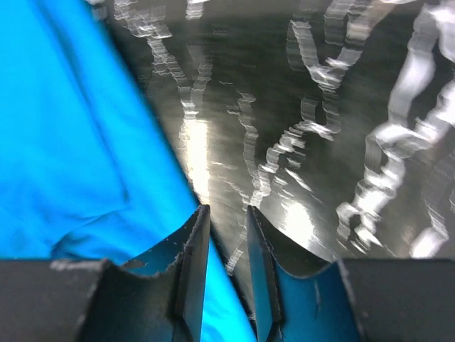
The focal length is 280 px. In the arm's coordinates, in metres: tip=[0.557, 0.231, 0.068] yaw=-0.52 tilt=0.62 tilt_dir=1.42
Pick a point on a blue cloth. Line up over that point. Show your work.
Blue cloth: pixel (92, 177)
Spot straight below the gripper: (246, 180)
Gap right in the picture ≈ -0.117 m
Gap up in the picture ≈ -0.001 m
Picture right, in the arm's axes = (cos(yaw), sin(yaw)) = (cos(-0.52), sin(-0.52)) = (0.868, -0.497)
Picture up, in the arm's axes = (-sin(yaw), cos(yaw)) = (0.497, 0.868)
Move = gap right × picture right + gap up × picture up = -0.117 × (0.868, -0.497) + (-0.001) × (0.497, 0.868) = (-0.102, 0.057) m
Goal = tip + move = (0.557, 0.231) + (-0.102, 0.057) = (0.455, 0.288) m
Length of the move = √((-0.102)² + 0.057²) = 0.117 m
Lined up before moving (within 0.02 m)? 0.117 ≥ 0.02, so no
